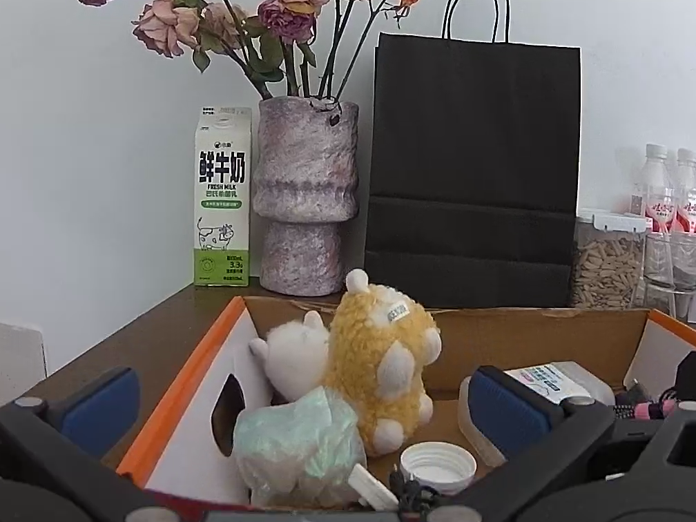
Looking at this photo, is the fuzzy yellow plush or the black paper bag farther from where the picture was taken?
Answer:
The black paper bag
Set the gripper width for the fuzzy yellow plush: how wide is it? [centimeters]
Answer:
~5.0cm
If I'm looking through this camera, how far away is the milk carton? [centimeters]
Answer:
~64.6cm
